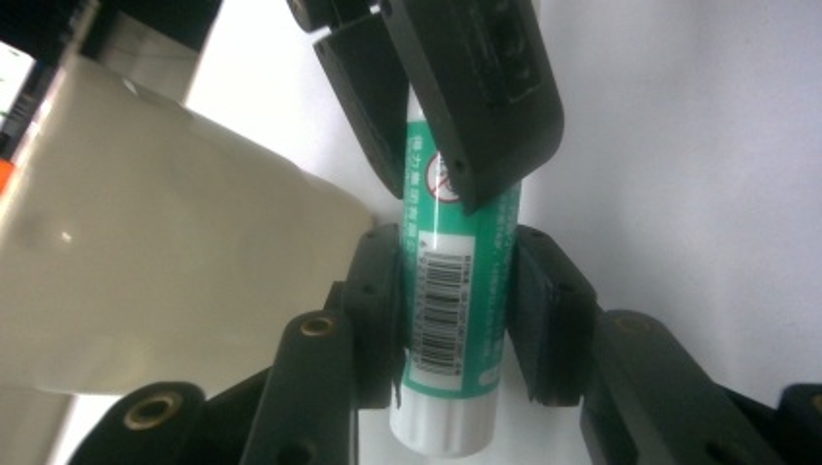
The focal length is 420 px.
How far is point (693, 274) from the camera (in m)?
0.10
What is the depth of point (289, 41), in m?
0.31
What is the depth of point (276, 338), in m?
0.13
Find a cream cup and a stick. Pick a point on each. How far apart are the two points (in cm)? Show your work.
Cream cup: at (146, 270), depth ≈ 10.2 cm
Stick: at (456, 291), depth ≈ 7.7 cm
Difference across the image ≈ 7.3 cm
Depth difference = 10.2 − 7.7 = 2.5 cm
Straight-line distance = √(difference across the image² + depth difference²) = √(7.3² + 2.5²) = 7.7 cm
